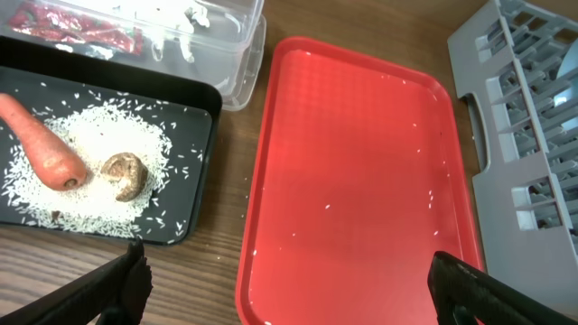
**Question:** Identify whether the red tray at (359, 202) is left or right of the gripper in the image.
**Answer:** right

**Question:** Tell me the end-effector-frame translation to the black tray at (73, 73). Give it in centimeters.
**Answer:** 24.2 left / 2.0 up / 26.5 forward

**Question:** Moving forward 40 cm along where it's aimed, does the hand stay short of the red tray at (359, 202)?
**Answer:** nope

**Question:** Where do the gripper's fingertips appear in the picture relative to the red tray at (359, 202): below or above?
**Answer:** below

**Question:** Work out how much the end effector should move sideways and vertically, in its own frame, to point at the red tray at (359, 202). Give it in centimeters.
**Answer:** 8.9 right / 13.5 down

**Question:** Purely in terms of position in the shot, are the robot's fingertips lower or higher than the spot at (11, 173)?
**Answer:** lower

